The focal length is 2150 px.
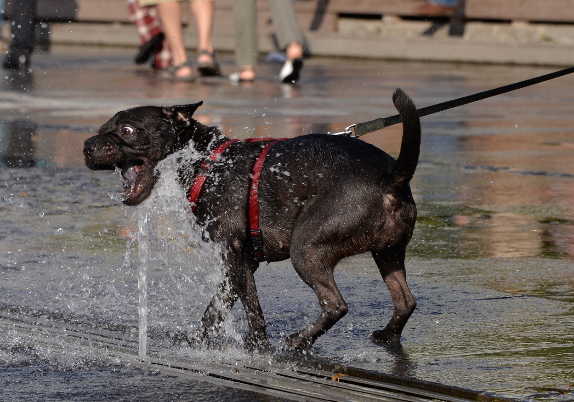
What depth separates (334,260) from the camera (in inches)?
318

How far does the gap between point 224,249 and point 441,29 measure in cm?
2651

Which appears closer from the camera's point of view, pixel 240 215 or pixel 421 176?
pixel 240 215

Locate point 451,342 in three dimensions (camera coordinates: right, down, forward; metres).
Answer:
(0.62, 0.53, 8.14)

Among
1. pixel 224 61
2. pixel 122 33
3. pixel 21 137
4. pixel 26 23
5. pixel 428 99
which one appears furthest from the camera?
pixel 122 33

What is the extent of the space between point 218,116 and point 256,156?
11.1 meters

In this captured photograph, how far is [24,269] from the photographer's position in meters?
10.3

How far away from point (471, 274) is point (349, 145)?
2.02 m

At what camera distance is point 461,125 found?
20541mm

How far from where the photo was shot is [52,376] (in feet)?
24.3

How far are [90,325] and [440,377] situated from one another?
6.45ft

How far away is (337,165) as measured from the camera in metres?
8.17

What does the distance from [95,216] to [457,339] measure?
4681 millimetres

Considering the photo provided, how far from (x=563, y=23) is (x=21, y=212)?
2074 cm

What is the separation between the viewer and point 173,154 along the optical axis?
8.84 m

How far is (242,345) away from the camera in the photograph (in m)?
8.26

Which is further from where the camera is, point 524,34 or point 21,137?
point 524,34

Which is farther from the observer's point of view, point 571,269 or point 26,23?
point 26,23

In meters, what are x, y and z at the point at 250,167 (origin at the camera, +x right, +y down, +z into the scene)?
(-0.14, -0.13, 8.42)

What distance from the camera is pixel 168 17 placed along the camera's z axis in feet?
79.9

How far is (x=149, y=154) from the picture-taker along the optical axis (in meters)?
8.81

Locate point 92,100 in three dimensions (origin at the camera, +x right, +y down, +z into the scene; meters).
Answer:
(-2.01, -1.04, 22.15)

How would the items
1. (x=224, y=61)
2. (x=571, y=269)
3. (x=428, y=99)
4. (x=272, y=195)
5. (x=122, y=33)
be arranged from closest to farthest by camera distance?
(x=272, y=195) → (x=571, y=269) → (x=428, y=99) → (x=224, y=61) → (x=122, y=33)
